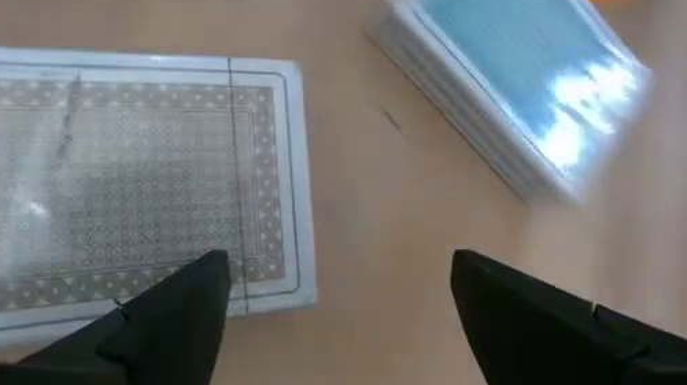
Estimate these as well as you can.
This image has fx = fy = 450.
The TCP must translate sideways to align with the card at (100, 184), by 6 cm left.
